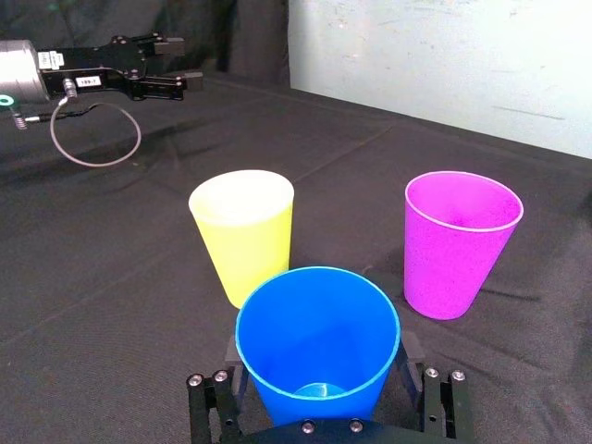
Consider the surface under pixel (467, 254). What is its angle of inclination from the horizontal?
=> around 83°
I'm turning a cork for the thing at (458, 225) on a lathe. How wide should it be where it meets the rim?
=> around 6.1 centimeters
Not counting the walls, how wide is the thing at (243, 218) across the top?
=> around 5.9 centimeters
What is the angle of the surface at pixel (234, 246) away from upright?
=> around 10°
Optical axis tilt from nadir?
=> around 55°
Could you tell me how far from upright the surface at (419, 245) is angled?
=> around 7°
